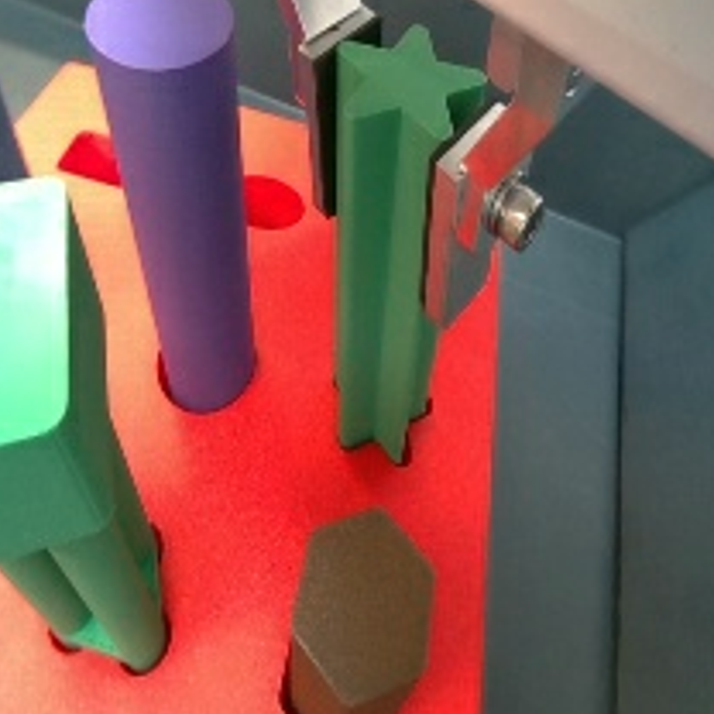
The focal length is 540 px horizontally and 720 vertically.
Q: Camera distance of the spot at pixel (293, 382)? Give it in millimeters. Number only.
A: 197
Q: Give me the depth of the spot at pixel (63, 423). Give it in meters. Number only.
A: 0.07
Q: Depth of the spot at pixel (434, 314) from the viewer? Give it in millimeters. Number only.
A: 132
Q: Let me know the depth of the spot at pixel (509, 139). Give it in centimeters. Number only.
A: 10
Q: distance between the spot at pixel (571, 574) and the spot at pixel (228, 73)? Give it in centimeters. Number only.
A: 20
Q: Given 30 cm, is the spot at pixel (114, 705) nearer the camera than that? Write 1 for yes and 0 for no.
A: 1
